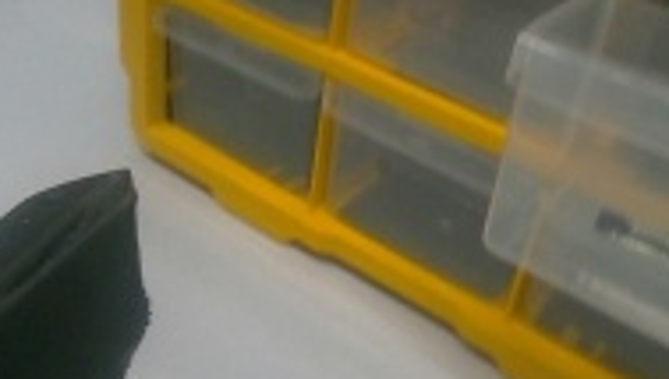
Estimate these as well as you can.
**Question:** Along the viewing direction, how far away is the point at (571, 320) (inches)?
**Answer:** around 13.7 inches

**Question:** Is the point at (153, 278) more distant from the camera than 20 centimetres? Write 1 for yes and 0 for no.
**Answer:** 1

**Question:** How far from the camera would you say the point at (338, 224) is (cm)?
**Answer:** around 41.5 centimetres

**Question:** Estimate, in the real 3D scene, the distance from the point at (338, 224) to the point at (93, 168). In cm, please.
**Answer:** around 16.2 centimetres

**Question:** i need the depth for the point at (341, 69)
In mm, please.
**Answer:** around 365 millimetres

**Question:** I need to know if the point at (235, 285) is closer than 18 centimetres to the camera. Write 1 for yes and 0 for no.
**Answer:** 0

